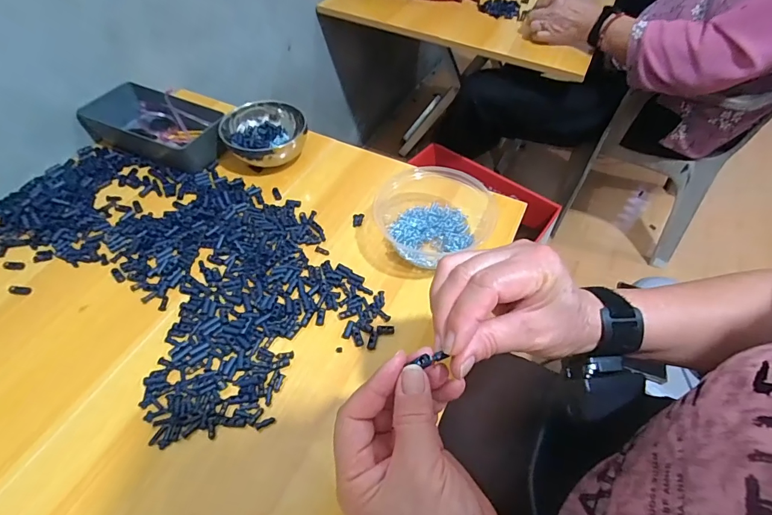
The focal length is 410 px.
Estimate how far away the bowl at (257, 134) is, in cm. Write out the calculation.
Opposite edges: (218, 132), (307, 132)
Real span ≈ 12.5 cm
Apparent span = 307 - 218 = 89 px
Distance = focal length * real span / apparent span = 410 * 12.5 / 89 = 57.6 cm
